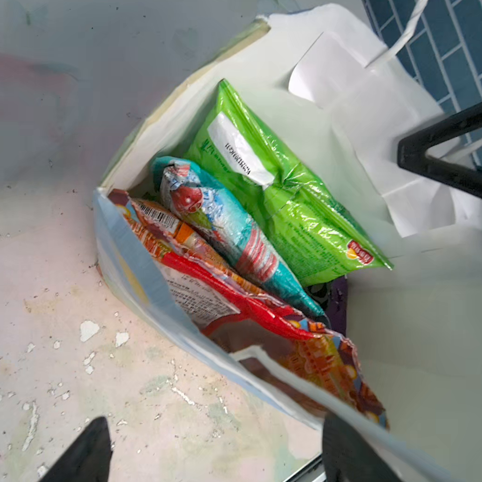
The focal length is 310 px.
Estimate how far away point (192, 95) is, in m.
0.161
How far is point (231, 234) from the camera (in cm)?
19.7
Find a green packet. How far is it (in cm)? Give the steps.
Pixel: (309, 226)
Opposite edges: (206, 117), (348, 272)
Apparent size = √((348 - 206)² + (272 - 117)²) = 210 px
True size ≈ 14.0 cm
Distance from the camera = focal length · true size / apparent size = 310 · 14.0 / 210 = 20.7 cm
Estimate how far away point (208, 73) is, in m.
0.158
